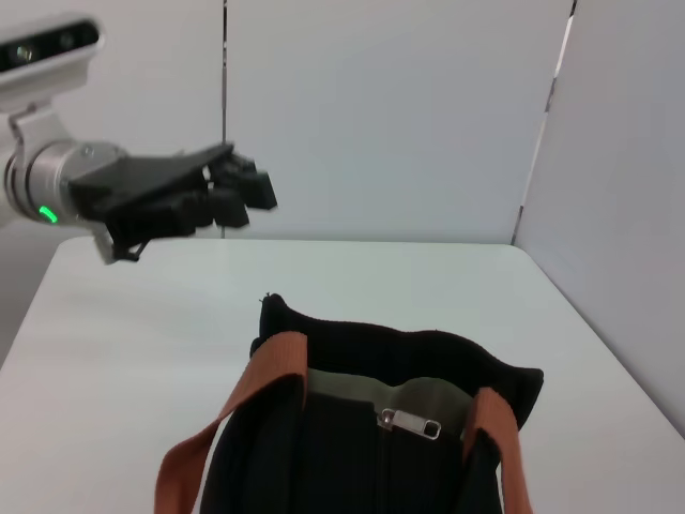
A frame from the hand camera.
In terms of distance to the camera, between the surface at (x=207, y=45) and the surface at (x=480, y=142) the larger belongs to the surface at (x=480, y=142).
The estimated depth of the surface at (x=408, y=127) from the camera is 80.2cm.
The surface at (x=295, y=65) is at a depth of 74.2cm.
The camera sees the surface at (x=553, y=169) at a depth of 81.4cm.
